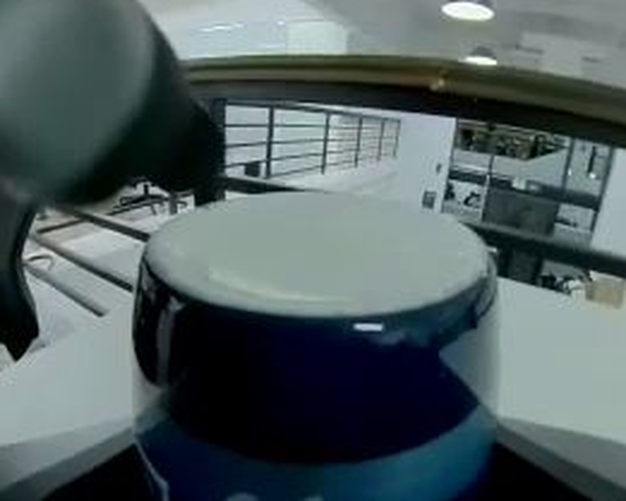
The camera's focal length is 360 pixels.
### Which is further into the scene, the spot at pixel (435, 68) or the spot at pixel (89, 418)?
spot at pixel (435, 68)

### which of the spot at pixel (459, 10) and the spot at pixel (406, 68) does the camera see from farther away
spot at pixel (459, 10)

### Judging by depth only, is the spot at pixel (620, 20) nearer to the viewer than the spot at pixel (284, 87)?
No

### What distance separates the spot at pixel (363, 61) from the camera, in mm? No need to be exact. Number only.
503

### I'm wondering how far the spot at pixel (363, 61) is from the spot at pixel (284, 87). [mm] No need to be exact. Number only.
141

